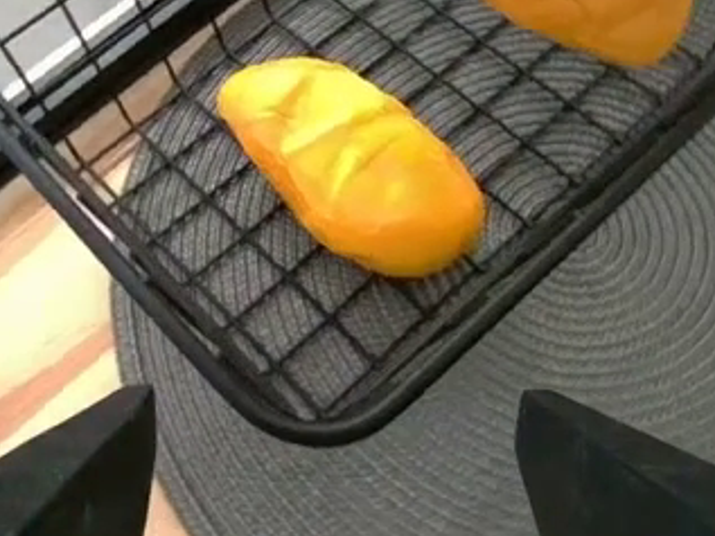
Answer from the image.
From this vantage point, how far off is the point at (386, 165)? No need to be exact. About 26 centimetres.
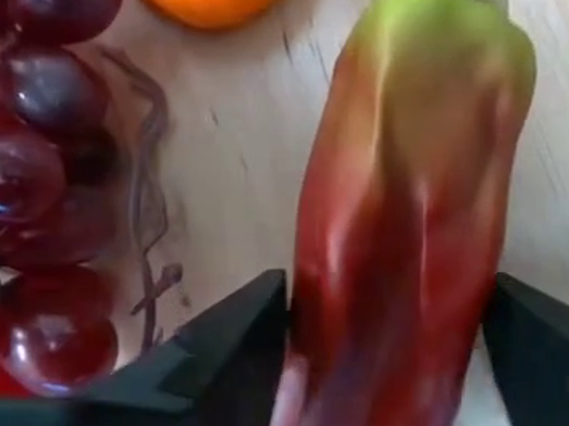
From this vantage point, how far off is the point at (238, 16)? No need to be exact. About 10 centimetres.
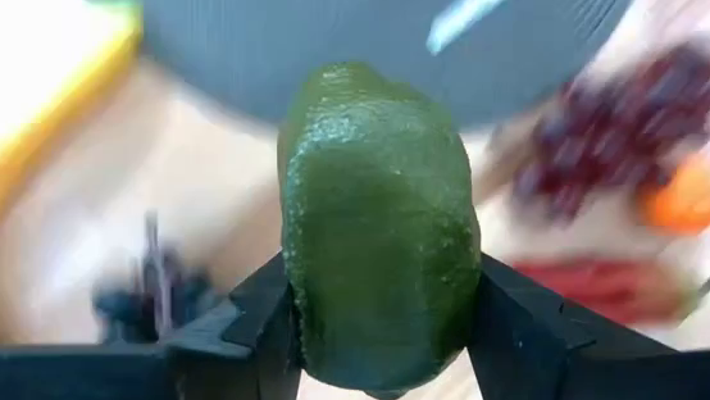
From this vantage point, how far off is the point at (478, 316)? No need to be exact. About 9 centimetres.
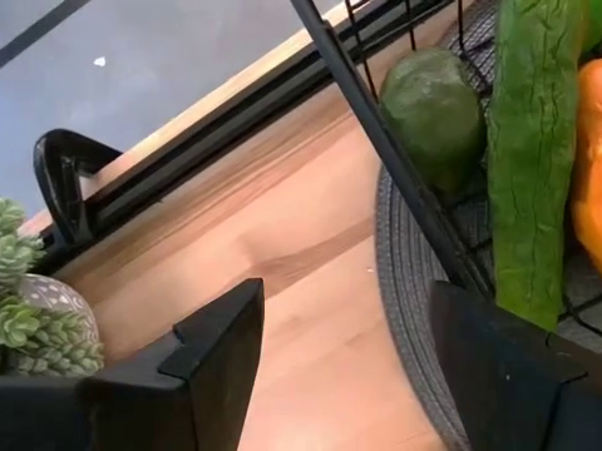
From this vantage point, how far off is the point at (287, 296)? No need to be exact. About 24 centimetres.
